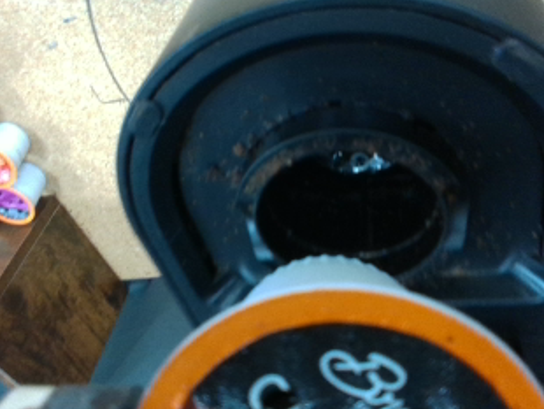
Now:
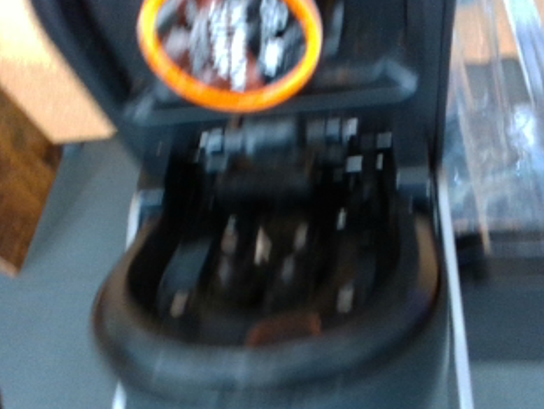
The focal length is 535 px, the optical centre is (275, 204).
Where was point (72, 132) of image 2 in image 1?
[140, 271]
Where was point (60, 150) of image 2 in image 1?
[126, 288]
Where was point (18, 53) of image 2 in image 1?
[97, 197]
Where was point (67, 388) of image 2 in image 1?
out of view
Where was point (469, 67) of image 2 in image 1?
out of view
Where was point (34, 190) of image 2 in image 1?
[96, 330]
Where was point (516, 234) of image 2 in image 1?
out of view
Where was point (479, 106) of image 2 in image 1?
out of view
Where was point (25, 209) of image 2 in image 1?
[85, 351]
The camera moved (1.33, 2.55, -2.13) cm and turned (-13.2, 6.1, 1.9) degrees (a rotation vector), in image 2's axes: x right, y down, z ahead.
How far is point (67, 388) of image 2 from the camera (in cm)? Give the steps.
In image 1: out of view, so can't triangulate
Depth by eye ≈ 45.8 cm
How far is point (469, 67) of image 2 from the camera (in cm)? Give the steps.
In image 1: out of view, so can't triangulate
Depth by eye ≈ 30.0 cm
